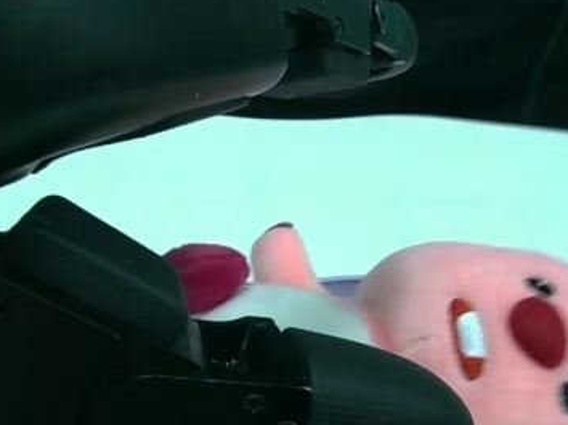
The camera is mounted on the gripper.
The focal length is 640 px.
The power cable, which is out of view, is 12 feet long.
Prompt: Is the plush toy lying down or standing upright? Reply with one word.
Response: Lying

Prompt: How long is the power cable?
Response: The power cable is 12 feet long.

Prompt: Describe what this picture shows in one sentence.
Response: Black robotic gripper parts frame a pink plush toy with a red nose, lying on a pale surface.

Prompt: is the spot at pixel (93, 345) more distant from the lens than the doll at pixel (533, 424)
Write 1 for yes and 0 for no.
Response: 0

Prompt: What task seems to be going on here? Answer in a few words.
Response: Reaching for a stuffed toy

